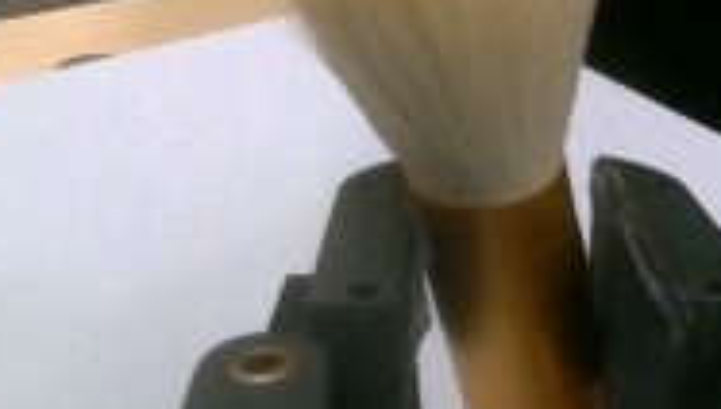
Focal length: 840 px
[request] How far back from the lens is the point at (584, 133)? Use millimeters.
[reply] About 465 mm.
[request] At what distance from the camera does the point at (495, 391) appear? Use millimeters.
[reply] About 103 mm.
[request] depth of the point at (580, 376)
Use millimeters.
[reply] About 94 mm.
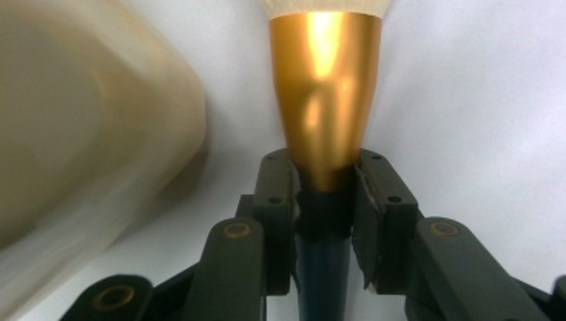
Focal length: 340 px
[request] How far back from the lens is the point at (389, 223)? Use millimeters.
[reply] About 70 mm.
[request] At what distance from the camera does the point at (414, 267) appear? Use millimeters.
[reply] About 72 mm.
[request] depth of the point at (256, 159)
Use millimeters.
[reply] About 107 mm.
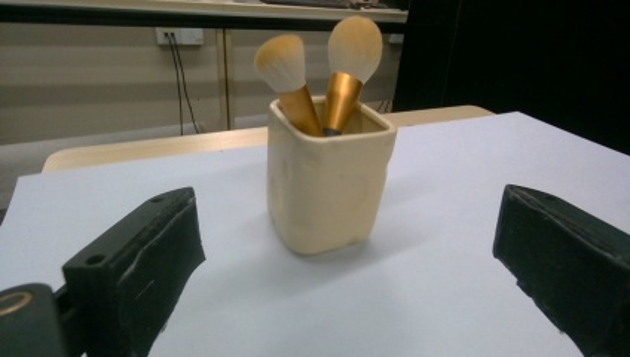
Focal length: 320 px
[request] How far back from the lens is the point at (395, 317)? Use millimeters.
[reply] About 227 mm.
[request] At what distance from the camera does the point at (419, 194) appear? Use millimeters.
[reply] About 366 mm.
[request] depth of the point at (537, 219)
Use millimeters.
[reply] About 78 mm.
